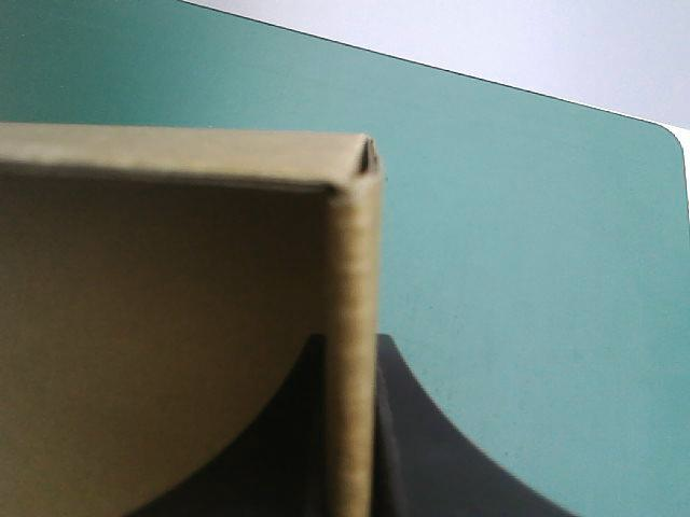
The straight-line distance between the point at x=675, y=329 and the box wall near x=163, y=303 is 19.0 inches.
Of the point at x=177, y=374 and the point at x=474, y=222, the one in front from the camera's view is the point at x=177, y=374.
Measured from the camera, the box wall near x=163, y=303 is 6.5 inches away.
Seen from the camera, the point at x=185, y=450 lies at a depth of 6.7 inches.
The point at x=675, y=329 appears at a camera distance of 19.1 inches.
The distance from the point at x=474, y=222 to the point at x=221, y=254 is 14.4 inches.
